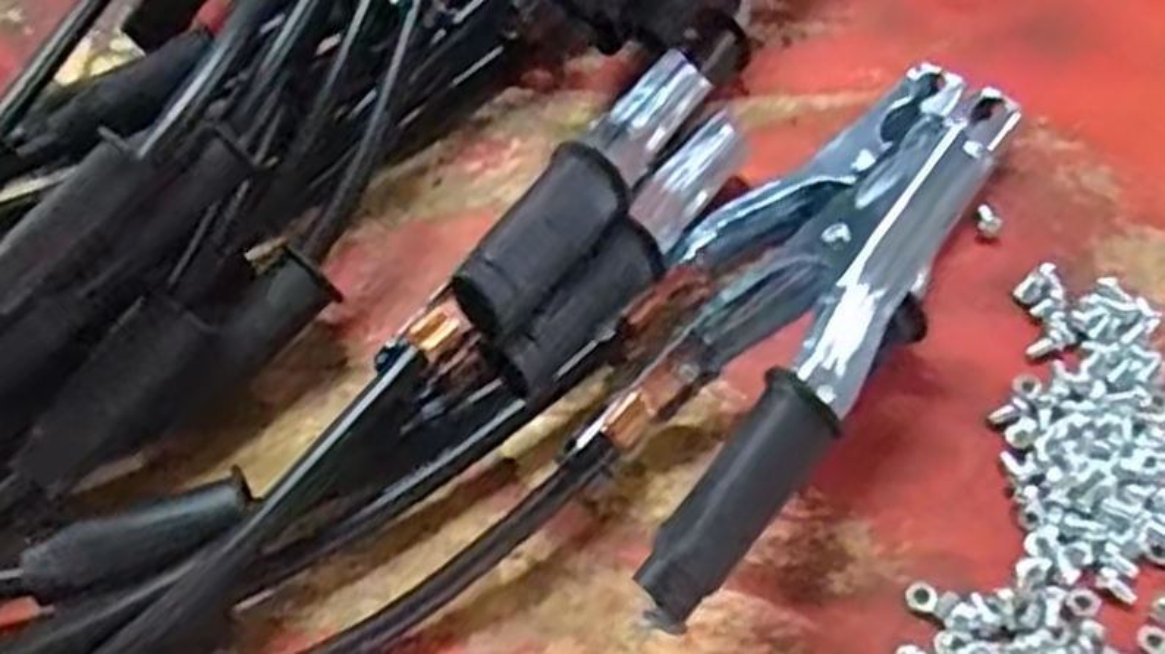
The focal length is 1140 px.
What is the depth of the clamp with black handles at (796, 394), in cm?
30.8
